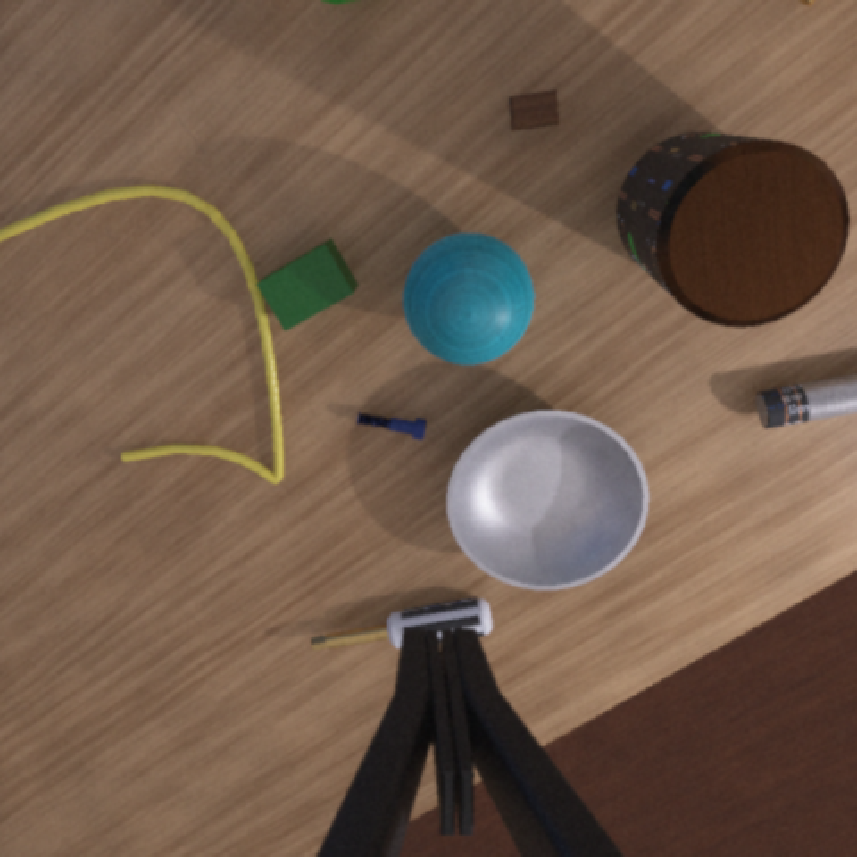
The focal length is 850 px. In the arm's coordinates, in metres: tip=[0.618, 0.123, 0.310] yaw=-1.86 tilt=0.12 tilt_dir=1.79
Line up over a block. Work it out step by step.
Block: pixel (307, 284)
Spot straight below the gripper: (457, 330)
Gap right in the picture ≈ -0.080 m
Gap up in the picture ≈ 0.014 m
Picture right, in the arm's axes = (cos(yaw), sin(yaw)) = (cos(-1.86), sin(-1.86)) = (-0.285, -0.958)
Picture up, in the arm's axes = (-sin(yaw), cos(yaw)) = (0.958, -0.285)
Move = gap right × picture right + gap up × picture up = -0.080 × (-0.285, -0.958) + 0.014 × (0.958, -0.285) = (0.036, 0.073) m
New position = tip + move = (0.618, 0.123) + (0.036, 0.073) = (0.654, 0.196) m
Distance to move = √(0.036² + 0.073²) = 0.081 m
Lined up before moving (within 0.02 m)? 0.081 ≥ 0.02, so no
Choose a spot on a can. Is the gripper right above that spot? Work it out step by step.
Can: pixel (734, 225)
Spot straight below the gripper: (457, 330)
Gap right in the picture ≈ 0.109 m
Gap up in the picture ≈ 0.054 m
Picture right, in the arm's axes = (cos(yaw), sin(yaw)) = (cos(-1.86), sin(-1.86)) = (-0.285, -0.958)
Picture up, in the arm's axes = (-sin(yaw), cos(yaw)) = (0.958, -0.285)
Move = gap right × picture right + gap up × picture up = 0.109 × (-0.285, -0.958) + 0.054 × (0.958, -0.285) = (0.021, -0.120) m
New position = tip + move = (0.618, 0.123) + (0.021, -0.120) = (0.639, 0.003) m
Distance to move = √(0.021² + (-0.120)²) = 0.122 m
Lined up (within 0.02 m)? 0.122 ≥ 0.02, so no
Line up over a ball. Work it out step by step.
Ball: pixel (468, 299)
Spot straight below the gripper: (457, 330)
Gap right in the picture ≈ 0.005 m
Gap up in the picture ≈ 0.016 m
Picture right, in the arm's axes = (cos(yaw), sin(yaw)) = (cos(-1.86), sin(-1.86)) = (-0.285, -0.958)
Picture up, in the arm's axes = (-sin(yaw), cos(yaw)) = (0.958, -0.285)
Move = gap right × picture right + gap up × picture up = 0.005 × (-0.285, -0.958) + 0.016 × (0.958, -0.285) = (0.014, -0.009) m
New position = tip + move = (0.618, 0.123) + (0.014, -0.009) = (0.632, 0.114) m
Distance to move = √(0.014² + (-0.009)²) = 0.017 m
Lined up before moving (within 0.02 m)? 0.017 < 0.02, so yes
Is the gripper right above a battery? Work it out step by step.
Battery: pixel (832, 397)
Spot straight below the gripper: (457, 330)
Gap right in the picture ≈ 0.196 m
Gap up in the picture ≈ -0.046 m
Picture right, in the arm's axes = (cos(yaw), sin(yaw)) = (cos(-1.86), sin(-1.86)) = (-0.285, -0.958)
Picture up, in the arm's axes = (-sin(yaw), cos(yaw)) = (0.958, -0.285)
Move = gap right × picture right + gap up × picture up = 0.196 × (-0.285, -0.958) + (-0.046) × (0.958, -0.285) = (-0.100, -0.175) m
New position = tip + move = (0.618, 0.123) + (-0.100, -0.175) = (0.518, -0.052) m
Distance to move = √((-0.100)² + (-0.175)²) = 0.202 m
Lined up (within 0.02 m)? 0.202 ≥ 0.02, so no
